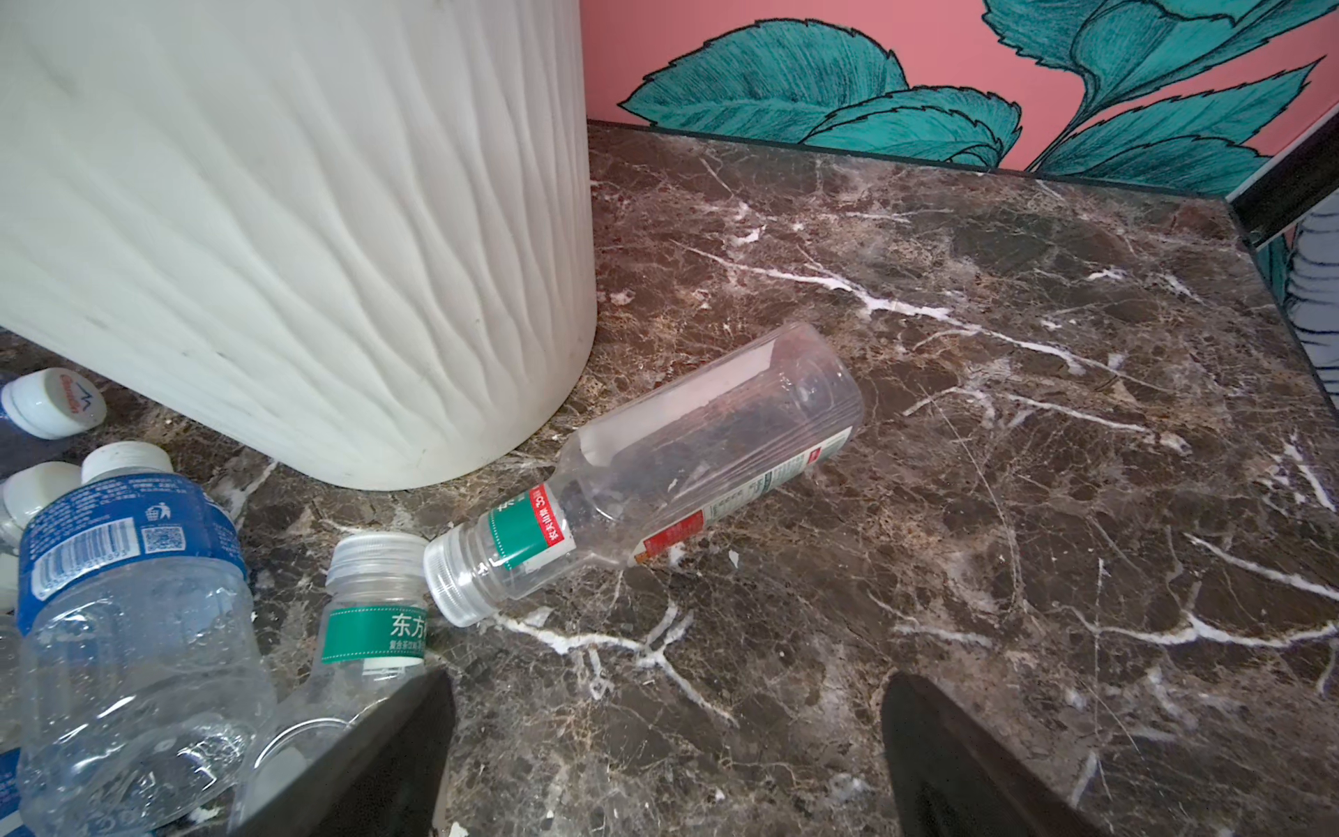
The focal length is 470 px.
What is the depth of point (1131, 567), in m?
0.246
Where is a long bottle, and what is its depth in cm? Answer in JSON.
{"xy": [690, 451], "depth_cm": 21.0}
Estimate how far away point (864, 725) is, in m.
0.214
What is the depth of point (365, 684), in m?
0.178
